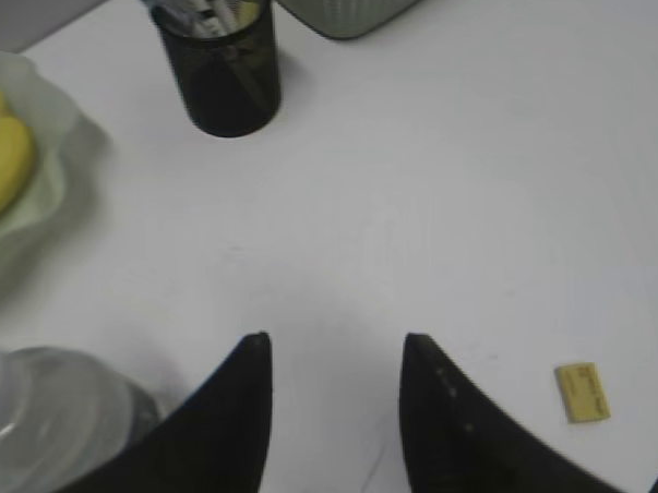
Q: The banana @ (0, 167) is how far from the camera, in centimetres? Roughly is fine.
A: The camera is 37 cm from the banana @ (0, 167).
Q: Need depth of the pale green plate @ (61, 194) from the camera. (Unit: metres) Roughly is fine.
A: Around 0.36 m.
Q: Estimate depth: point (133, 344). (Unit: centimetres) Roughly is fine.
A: The camera is 34 cm from point (133, 344).
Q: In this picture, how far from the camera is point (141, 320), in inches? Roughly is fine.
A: 14 in from the camera.
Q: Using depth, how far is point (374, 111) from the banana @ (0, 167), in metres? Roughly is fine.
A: Approximately 0.27 m.
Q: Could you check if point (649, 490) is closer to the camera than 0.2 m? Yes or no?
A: No.
